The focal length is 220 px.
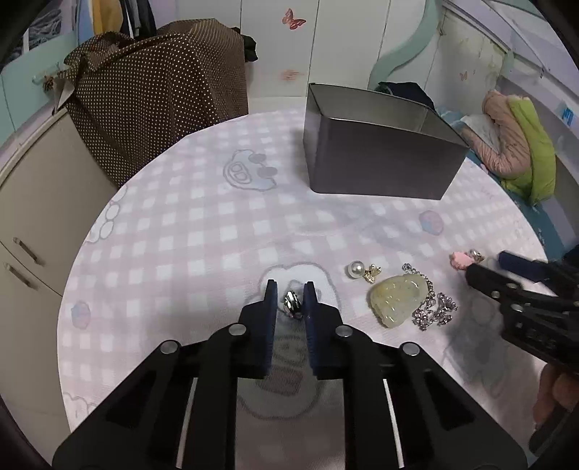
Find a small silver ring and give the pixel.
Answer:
(291, 303)

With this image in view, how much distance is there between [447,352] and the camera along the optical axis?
104 mm

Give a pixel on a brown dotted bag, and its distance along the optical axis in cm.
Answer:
[156, 87], 39.2 cm

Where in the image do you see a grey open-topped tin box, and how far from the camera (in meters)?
(376, 159), 0.155 meters

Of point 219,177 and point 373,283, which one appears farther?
point 219,177

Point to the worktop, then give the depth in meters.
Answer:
[188, 231], 0.152 meters

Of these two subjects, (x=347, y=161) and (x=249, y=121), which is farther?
(x=249, y=121)

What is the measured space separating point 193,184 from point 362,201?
0.148 m

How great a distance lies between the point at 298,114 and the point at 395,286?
0.835 feet

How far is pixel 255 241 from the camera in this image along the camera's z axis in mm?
150

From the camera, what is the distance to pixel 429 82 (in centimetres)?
100.2

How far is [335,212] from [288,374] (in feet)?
0.395

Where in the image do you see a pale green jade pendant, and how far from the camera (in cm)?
[396,298], 12.3 cm

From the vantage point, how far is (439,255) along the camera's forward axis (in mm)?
151

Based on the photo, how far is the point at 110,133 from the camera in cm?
47.1

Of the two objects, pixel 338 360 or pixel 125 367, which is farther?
pixel 125 367

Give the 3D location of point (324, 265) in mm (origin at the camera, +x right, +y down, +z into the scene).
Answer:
(22, 21, 142)

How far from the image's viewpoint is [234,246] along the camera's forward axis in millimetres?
147

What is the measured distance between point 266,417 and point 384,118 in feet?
0.931

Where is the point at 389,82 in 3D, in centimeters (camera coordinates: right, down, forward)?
(57.4, -86.9, 96.9)

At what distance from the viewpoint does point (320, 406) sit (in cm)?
9.0

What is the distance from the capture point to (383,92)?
0.959 metres

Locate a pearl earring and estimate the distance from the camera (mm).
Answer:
(356,269), 134 mm
